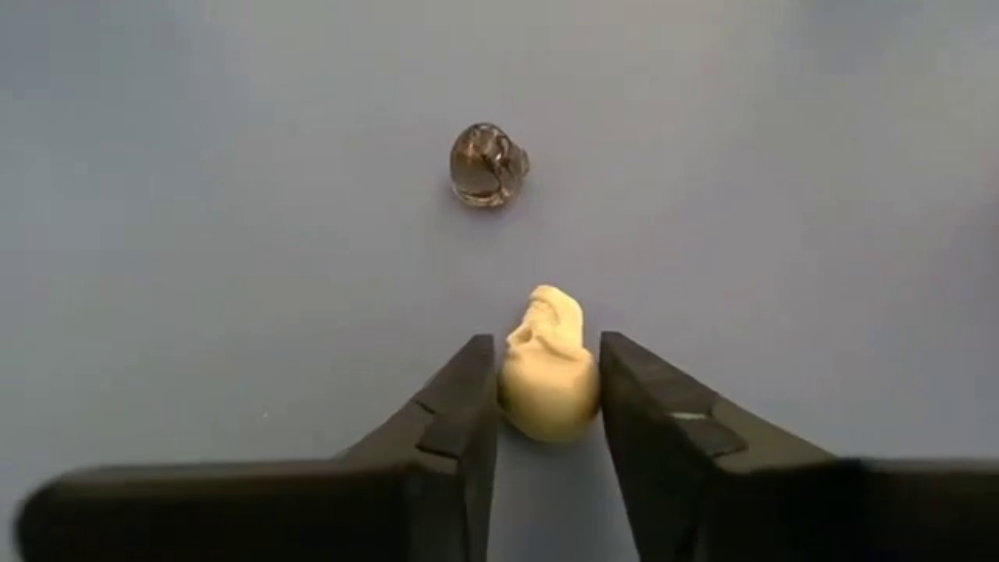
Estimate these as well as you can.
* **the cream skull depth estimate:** 9.9 cm
